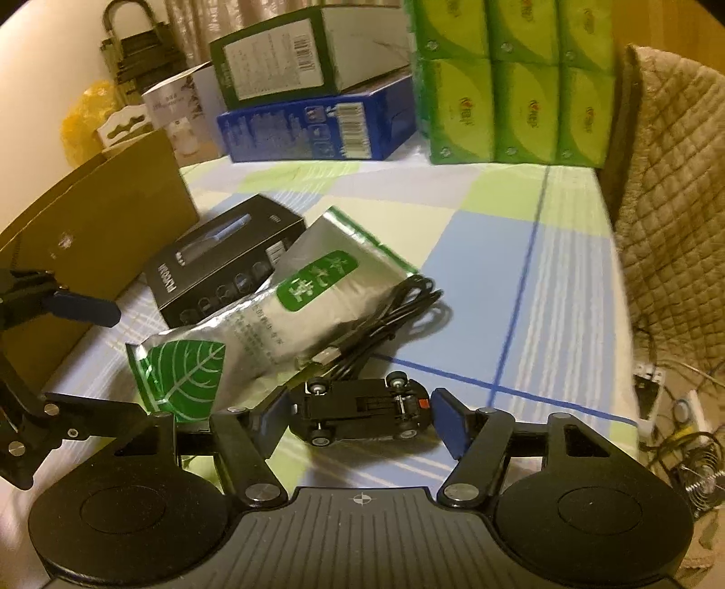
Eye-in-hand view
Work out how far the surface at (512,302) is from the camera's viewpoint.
211mm, roughly.
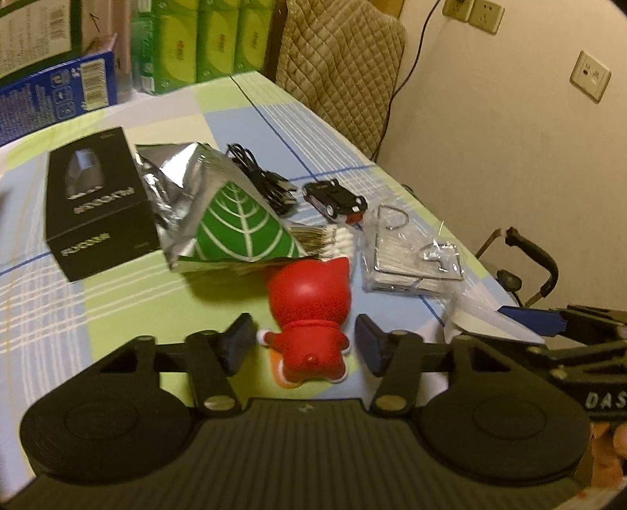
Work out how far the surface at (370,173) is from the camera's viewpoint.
309mm, roughly.
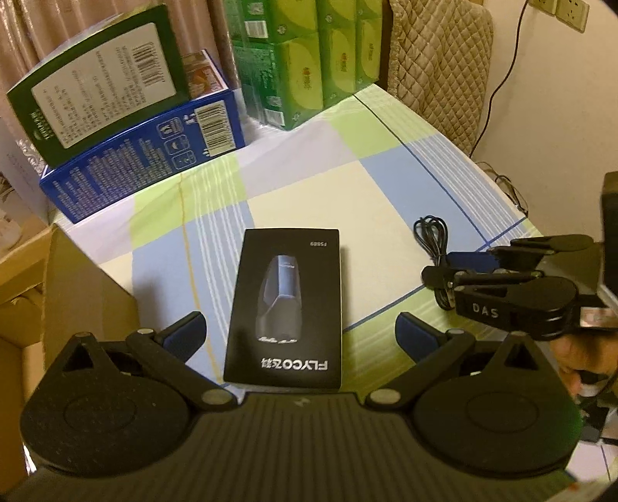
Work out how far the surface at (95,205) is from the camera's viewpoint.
314mm, roughly.
